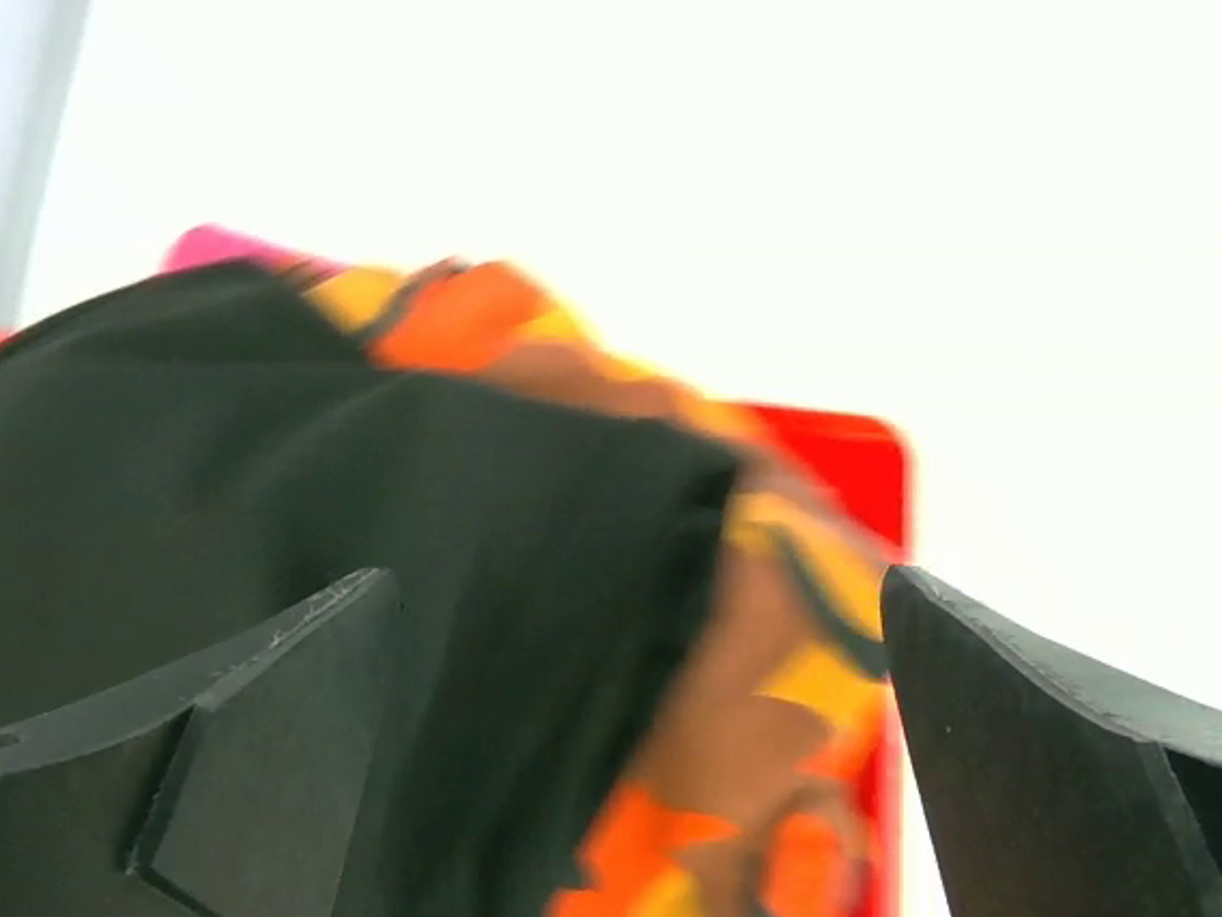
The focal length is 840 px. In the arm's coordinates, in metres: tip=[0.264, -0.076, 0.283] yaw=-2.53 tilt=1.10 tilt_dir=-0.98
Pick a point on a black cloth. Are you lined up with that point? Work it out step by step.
Black cloth: at (181, 453)
Spot straight below the gripper: (632, 600)
Error right in the picture ≈ -0.112 m
Error up in the picture ≈ 0.038 m
Picture right, in the arm's axes = (cos(yaw), sin(yaw)) = (cos(-2.53), sin(-2.53)) = (-0.819, -0.574)
Picture up, in the arm's axes = (-sin(yaw), cos(yaw)) = (0.574, -0.819)
Move = error right · picture right + error up · picture up = -0.112 · (-0.819, -0.574) + 0.038 · (0.574, -0.819) = (0.114, 0.033) m
Goal = tip + move = (0.264, -0.076) + (0.114, 0.033) = (0.378, -0.043) m
Distance to move = √(0.114² + 0.033²) = 0.119 m
Lined up (within 0.02 m)? 0.119 ≥ 0.02, so no
